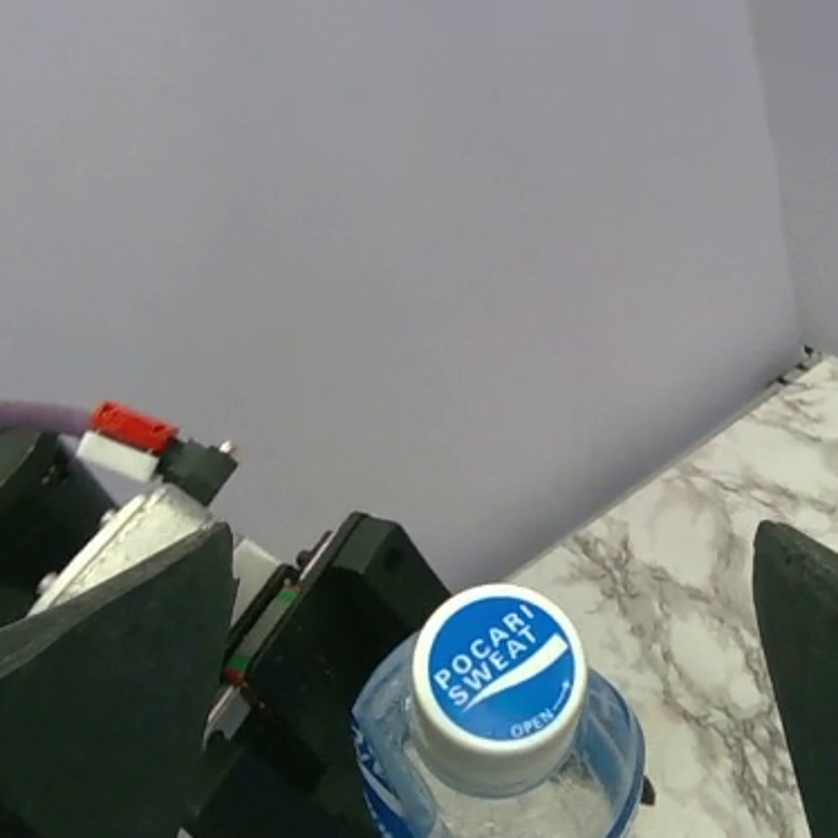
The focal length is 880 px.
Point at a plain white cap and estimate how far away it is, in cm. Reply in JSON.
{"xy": [469, 762], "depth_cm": 14.4}
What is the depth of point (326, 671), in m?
0.25
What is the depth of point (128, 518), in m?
0.20
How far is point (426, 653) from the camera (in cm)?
14.9
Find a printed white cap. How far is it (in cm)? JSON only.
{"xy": [500, 666], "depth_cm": 14.8}
